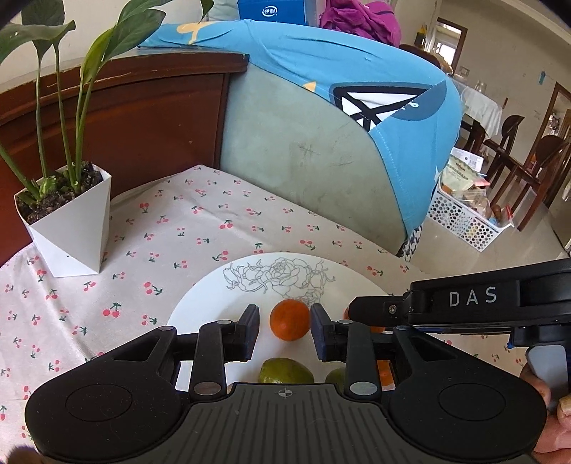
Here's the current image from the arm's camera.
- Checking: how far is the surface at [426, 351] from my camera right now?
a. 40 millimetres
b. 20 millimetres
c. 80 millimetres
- c.
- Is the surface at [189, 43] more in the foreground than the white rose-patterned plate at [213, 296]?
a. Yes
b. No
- b.
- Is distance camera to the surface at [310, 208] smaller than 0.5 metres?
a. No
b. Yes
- b.
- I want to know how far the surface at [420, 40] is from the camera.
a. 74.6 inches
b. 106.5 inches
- a.
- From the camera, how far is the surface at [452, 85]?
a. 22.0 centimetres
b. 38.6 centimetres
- a.
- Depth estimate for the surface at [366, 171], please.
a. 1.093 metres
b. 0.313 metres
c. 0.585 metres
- b.
